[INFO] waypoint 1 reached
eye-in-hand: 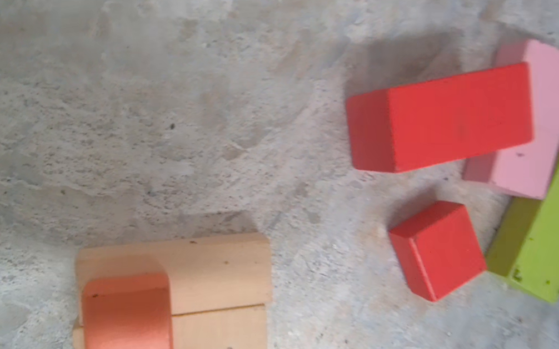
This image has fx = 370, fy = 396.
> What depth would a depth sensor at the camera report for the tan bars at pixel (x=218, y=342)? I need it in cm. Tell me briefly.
Maybe 14.5 cm.
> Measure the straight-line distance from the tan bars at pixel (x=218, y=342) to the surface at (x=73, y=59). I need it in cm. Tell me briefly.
Estimated: 11.6 cm.
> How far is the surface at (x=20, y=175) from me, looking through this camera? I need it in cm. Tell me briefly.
About 12.5 cm from the camera.
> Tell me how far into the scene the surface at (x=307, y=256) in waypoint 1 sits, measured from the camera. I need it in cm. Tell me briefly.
Approximately 16.9 cm.
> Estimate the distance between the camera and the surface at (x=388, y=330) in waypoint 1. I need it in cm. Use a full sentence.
The camera is 18.7 cm from the surface at (x=388, y=330) in waypoint 1.
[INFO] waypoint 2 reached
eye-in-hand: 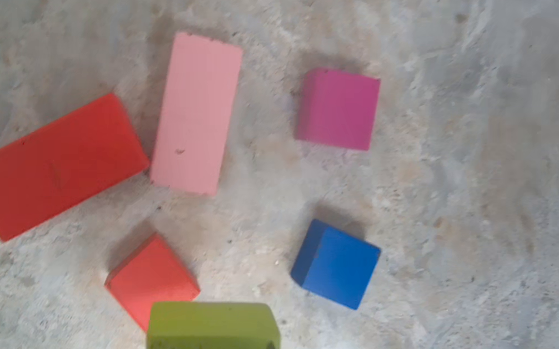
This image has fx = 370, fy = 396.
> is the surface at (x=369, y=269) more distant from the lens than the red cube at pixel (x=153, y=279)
Yes.
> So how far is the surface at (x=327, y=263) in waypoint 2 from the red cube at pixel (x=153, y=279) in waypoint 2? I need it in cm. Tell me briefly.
It's about 7.7 cm.
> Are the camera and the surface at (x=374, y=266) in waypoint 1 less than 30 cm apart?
Yes.
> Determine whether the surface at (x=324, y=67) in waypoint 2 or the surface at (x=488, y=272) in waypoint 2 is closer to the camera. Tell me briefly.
The surface at (x=324, y=67) in waypoint 2 is nearer.
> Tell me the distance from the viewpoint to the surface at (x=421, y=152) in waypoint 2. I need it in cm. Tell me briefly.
Estimated at 19.9 cm.
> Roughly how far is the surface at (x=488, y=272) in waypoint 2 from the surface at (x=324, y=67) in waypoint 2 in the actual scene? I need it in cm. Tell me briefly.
Roughly 13.2 cm in a straight line.
